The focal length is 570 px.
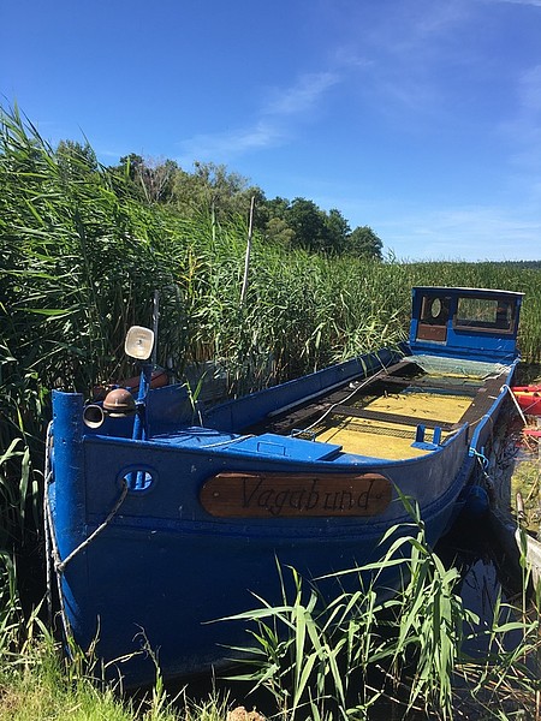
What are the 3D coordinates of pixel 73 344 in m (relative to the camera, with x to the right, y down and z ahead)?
(-1.24, -0.10, 3.63)

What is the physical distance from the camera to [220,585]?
2.90m

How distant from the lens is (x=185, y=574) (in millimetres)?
2779

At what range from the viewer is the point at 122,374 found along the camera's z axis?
399 cm

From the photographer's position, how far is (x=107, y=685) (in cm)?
277

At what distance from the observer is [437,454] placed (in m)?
3.88

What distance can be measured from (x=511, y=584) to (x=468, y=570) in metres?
0.35

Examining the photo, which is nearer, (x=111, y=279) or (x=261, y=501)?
(x=261, y=501)

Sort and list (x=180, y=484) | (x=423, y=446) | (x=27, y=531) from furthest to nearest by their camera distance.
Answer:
(x=423, y=446), (x=27, y=531), (x=180, y=484)

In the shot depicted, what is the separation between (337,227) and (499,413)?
43.5m

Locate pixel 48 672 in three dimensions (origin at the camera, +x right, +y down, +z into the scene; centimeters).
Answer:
(-99, 140, 258)

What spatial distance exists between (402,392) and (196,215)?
321cm

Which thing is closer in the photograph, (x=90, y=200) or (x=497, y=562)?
(x=90, y=200)

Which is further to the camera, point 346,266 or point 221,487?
point 346,266

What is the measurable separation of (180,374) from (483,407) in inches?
125

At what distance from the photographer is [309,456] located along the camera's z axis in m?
3.30

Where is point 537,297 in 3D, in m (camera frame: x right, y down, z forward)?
(5.60, -1.32, 12.03)

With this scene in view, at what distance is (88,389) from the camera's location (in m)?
3.74

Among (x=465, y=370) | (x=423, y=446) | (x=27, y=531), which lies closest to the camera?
(x=27, y=531)

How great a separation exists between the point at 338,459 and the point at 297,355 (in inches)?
134

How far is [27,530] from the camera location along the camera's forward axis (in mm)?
3490

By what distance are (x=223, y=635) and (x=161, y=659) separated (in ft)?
1.08

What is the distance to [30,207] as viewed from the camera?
354 centimetres
